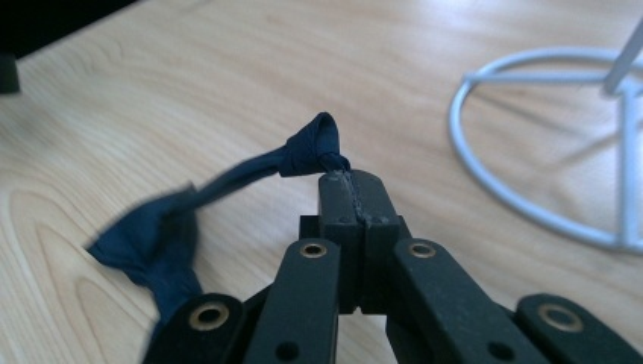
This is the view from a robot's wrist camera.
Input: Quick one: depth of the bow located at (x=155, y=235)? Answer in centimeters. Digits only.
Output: 14.0
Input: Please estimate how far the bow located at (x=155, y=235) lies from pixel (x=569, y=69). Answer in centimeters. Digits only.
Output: 24.2
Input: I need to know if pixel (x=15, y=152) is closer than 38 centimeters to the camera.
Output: Yes
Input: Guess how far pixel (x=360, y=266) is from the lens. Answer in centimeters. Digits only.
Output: 8.1
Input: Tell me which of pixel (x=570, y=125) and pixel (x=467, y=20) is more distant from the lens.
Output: pixel (x=467, y=20)
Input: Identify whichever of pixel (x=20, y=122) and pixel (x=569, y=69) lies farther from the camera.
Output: pixel (x=20, y=122)
